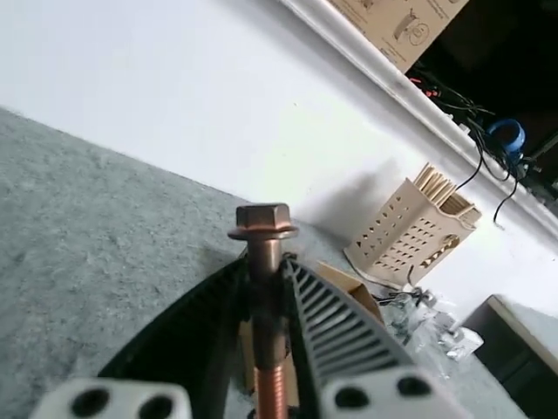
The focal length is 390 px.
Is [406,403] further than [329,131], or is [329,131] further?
[329,131]

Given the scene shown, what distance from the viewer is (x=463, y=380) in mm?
532

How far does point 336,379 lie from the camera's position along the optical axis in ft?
0.25

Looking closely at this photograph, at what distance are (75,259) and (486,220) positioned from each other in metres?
0.84

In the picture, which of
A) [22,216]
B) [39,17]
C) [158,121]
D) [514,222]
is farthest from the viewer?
[514,222]

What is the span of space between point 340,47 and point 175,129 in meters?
0.22

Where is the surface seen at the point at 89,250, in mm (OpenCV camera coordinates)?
(-147, 31, 305)

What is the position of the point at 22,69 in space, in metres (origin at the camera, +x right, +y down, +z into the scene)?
(-0.242, -0.132, 0.369)

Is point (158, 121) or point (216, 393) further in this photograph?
point (158, 121)

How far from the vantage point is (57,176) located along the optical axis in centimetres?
35.2

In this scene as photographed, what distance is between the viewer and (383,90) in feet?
1.83

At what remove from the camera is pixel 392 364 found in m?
0.08

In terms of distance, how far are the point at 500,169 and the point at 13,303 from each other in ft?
2.62

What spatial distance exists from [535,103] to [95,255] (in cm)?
97.0

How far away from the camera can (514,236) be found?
967 millimetres

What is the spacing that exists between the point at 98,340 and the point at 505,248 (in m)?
1.01

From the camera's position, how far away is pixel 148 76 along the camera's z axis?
41.9 cm

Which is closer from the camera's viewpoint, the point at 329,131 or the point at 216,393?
the point at 216,393

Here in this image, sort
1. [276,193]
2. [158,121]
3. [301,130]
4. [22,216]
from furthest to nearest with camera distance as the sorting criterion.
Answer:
[276,193] > [301,130] > [158,121] > [22,216]

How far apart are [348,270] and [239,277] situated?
51.7 cm

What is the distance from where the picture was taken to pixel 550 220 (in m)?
0.95

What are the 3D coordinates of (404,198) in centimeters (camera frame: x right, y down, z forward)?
(19.6, -1.8, 61.4)

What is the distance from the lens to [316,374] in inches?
3.11
